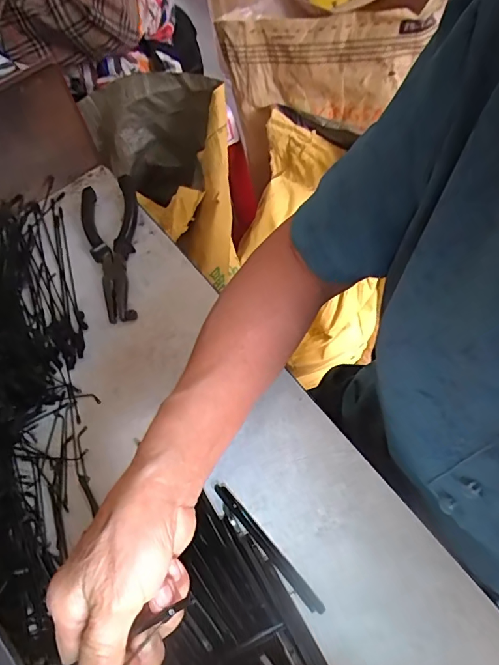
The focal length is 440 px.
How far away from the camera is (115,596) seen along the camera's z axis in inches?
7.41

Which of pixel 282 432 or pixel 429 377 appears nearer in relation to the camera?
pixel 429 377

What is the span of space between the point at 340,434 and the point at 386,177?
0.171 meters

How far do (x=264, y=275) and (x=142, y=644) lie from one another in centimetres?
23.4

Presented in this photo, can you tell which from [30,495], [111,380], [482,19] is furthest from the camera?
[111,380]

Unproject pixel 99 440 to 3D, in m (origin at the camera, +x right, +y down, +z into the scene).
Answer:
(-0.121, 0.088, 0.336)

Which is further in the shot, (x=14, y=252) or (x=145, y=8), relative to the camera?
(x=145, y=8)

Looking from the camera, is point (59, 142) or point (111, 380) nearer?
point (111, 380)

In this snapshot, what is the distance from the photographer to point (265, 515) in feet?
0.957

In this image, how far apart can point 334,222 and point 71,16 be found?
1.883 feet

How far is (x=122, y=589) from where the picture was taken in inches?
7.49

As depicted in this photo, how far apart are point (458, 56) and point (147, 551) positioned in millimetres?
267

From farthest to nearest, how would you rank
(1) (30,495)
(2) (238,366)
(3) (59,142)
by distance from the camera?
(3) (59,142)
(1) (30,495)
(2) (238,366)

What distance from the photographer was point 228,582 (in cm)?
26.4

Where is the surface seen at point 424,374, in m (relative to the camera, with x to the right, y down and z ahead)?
(0.096, 0.024, 0.247)

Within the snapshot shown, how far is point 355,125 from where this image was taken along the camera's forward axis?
0.869 metres

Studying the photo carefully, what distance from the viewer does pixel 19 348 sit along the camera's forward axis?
0.366 metres

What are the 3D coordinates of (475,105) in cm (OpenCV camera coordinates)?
(9.7, -9.7, 20.5)

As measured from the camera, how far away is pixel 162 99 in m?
0.660

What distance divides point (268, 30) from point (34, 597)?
3.038 feet

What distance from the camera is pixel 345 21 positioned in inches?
30.66

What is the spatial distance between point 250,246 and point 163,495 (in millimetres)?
738

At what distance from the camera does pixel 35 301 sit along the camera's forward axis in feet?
1.388
